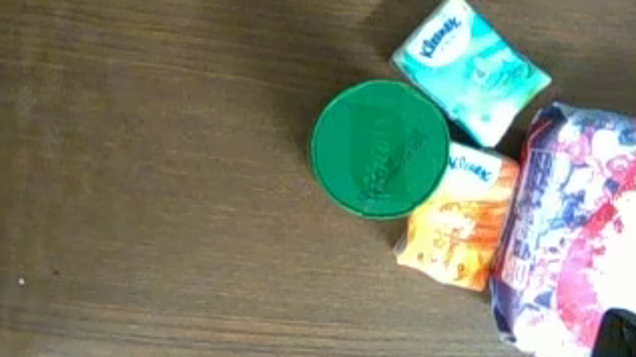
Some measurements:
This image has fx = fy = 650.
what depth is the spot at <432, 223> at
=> 37.5 cm, roughly.
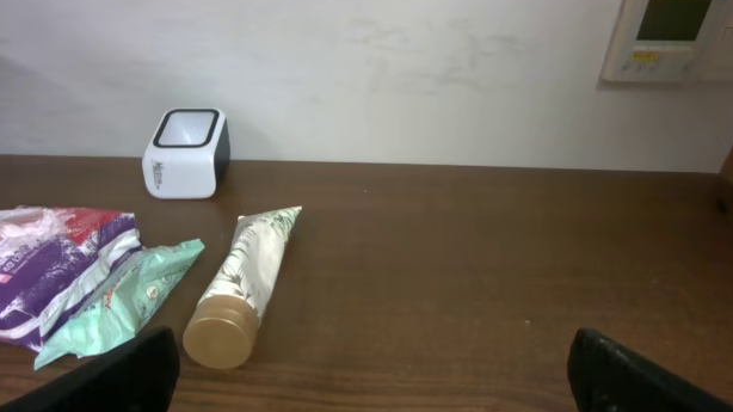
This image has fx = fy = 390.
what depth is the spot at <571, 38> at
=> 53.4 cm, roughly.
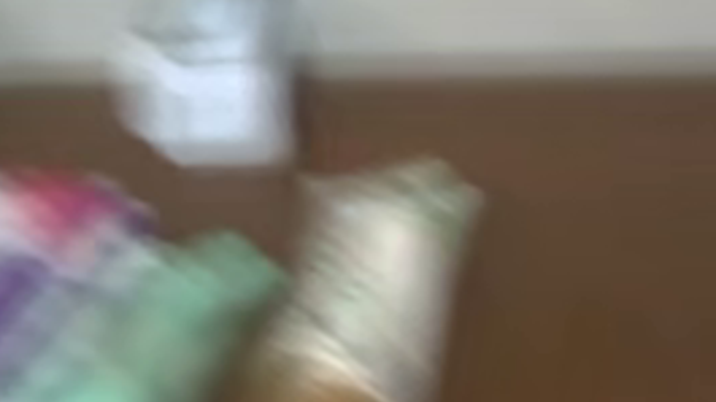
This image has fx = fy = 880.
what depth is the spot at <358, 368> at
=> 31.9 cm, roughly.
